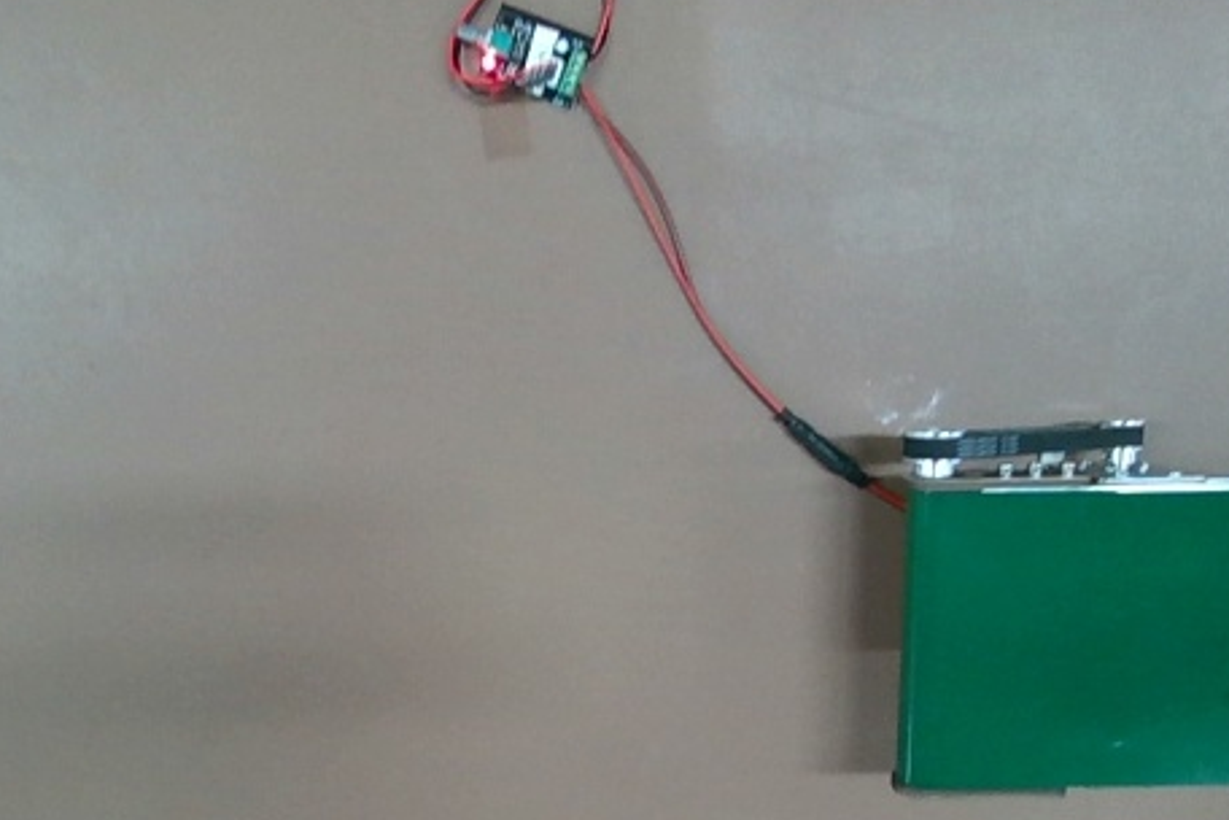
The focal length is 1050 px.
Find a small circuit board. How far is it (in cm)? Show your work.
Position in the image: (526, 52)
Opposite edges: (466, 30), (584, 76)
Span in the image = √((584 − 466)² + (76 − 30)²) = 127 px
Real span ≈ 6.2 cm
Depth = focal length × real span / span in the image = 1050 × 6.2 / 127 = 51.3 cm
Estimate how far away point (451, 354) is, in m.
0.546
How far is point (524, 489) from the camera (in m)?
0.559
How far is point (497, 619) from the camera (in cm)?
57.4
